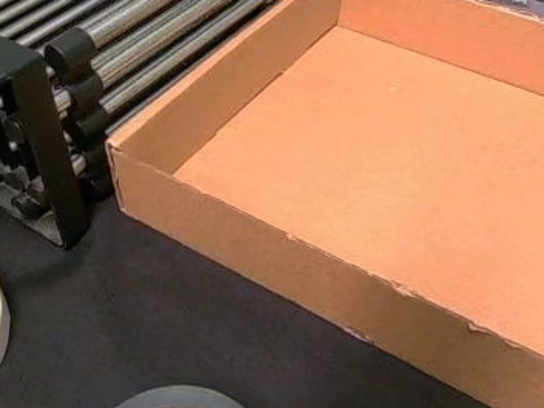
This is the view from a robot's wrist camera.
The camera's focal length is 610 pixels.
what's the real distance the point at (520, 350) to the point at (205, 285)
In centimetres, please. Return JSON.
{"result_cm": 11.9}
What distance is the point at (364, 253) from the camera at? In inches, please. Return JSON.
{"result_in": 10.1}
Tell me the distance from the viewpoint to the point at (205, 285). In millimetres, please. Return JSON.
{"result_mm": 243}
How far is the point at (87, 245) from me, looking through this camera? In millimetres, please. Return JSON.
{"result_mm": 256}
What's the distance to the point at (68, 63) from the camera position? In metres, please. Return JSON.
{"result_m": 0.218}
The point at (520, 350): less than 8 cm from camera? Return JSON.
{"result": false}
